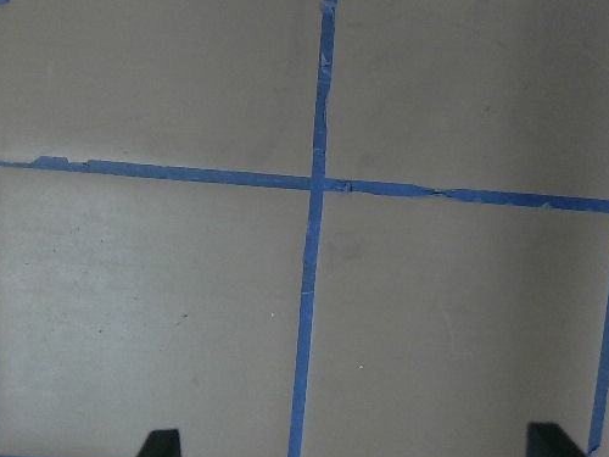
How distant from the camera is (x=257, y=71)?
42.5 cm

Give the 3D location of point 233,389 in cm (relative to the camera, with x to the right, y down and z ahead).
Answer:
(-5.6, 12.6, 44.4)

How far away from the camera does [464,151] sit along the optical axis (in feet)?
1.41

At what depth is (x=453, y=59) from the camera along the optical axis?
0.42 metres

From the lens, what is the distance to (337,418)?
1.464 feet

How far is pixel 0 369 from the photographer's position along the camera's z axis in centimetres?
44.1

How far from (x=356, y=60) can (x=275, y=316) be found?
0.668 ft

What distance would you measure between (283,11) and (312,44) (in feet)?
0.11

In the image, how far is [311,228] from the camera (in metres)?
0.43

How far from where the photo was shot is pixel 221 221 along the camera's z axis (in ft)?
1.42

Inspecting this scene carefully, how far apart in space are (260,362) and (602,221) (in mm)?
286

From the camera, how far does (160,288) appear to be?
436 mm

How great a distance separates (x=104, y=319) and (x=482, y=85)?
0.34m

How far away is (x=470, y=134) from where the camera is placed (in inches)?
16.89

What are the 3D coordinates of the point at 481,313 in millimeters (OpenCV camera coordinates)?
(138, 66, 440)

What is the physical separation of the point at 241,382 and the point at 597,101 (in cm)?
34.7

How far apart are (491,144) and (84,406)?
375 mm

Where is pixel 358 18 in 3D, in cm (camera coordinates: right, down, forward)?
(4.0, -15.6, 42.2)
